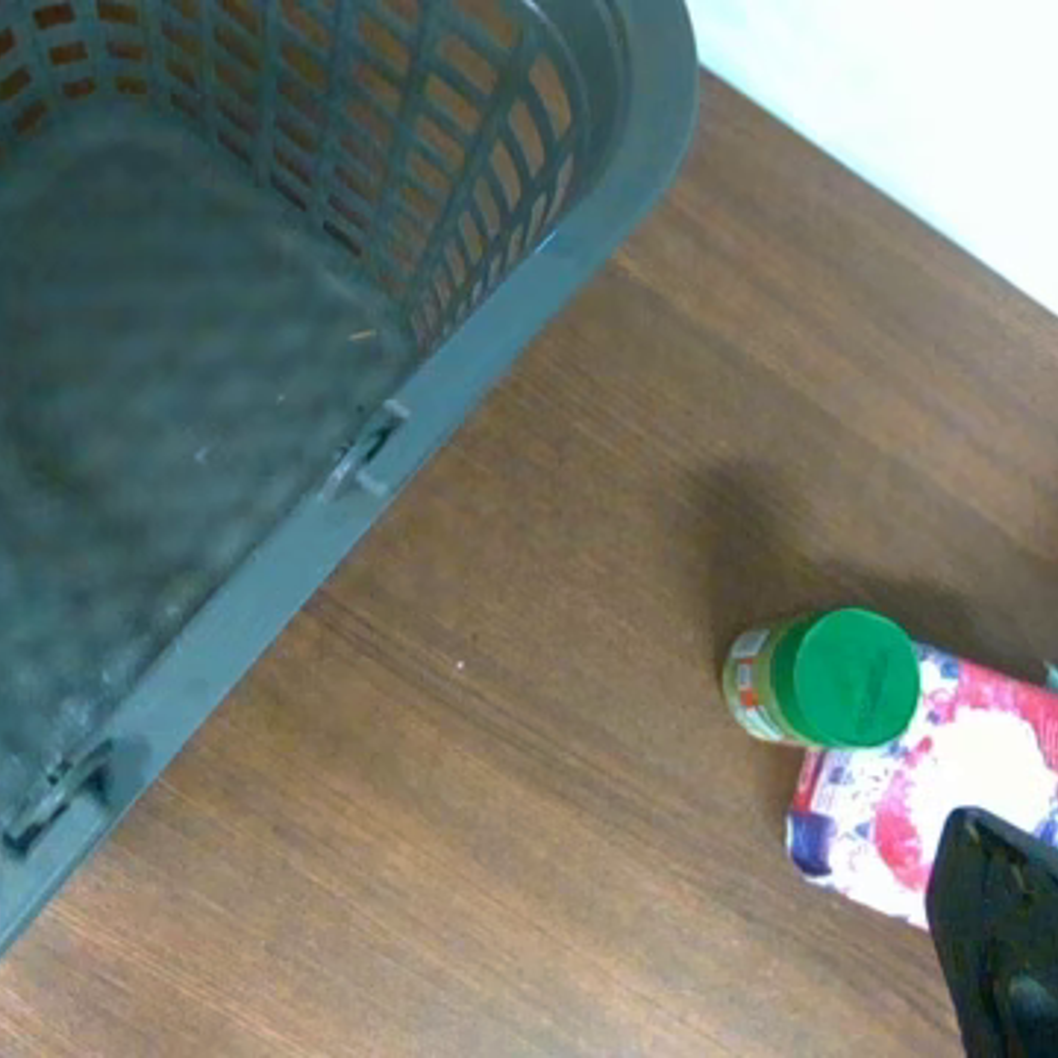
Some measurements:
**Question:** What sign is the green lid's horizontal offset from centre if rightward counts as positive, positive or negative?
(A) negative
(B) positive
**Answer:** (B) positive

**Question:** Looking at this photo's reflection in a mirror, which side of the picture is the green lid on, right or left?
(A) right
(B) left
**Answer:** (B) left

